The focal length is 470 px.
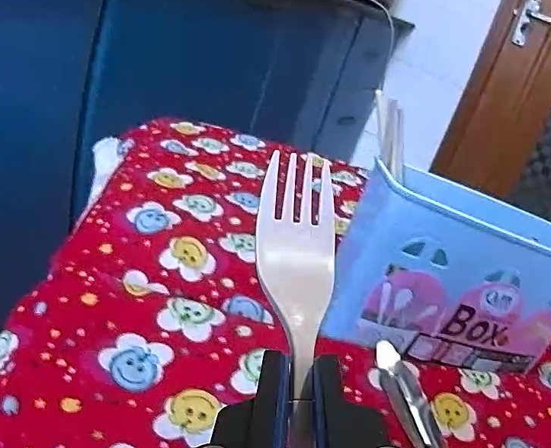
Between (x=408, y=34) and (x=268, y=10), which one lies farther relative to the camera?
(x=408, y=34)

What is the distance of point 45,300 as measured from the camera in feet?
0.81

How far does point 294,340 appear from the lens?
12.5 centimetres

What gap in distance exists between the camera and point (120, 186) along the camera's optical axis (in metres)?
0.37

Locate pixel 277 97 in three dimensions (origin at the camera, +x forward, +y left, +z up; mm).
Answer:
(1085, -3, 299)

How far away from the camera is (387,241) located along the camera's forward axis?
0.27 metres

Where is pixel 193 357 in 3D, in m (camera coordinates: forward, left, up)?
(0.252, 0.046, -0.074)

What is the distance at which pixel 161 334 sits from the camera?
0.26 meters

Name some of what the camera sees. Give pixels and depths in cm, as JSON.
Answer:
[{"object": "smooth white fork", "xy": [299, 270], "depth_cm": 13.8}]

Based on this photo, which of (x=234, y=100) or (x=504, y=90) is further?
(x=504, y=90)

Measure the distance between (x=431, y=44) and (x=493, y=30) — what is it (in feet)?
0.76

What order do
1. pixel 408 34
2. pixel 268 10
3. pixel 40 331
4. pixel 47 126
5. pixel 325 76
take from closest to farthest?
pixel 40 331 < pixel 47 126 < pixel 268 10 < pixel 325 76 < pixel 408 34

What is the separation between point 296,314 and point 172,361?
14.1 cm

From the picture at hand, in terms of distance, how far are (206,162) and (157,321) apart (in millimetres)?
243

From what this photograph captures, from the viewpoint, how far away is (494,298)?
0.28 m

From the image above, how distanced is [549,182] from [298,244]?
5.139 ft

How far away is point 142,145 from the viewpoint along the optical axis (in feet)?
1.51

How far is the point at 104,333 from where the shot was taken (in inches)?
9.64
